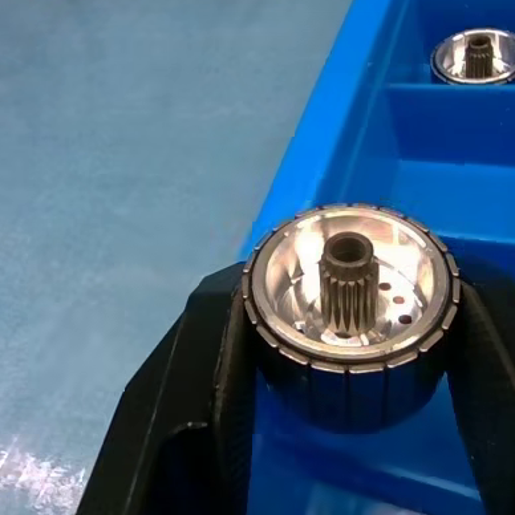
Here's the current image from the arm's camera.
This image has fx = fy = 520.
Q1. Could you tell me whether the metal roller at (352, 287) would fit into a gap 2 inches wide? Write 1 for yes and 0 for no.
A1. 1

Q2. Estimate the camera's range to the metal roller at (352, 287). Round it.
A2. 3 inches.

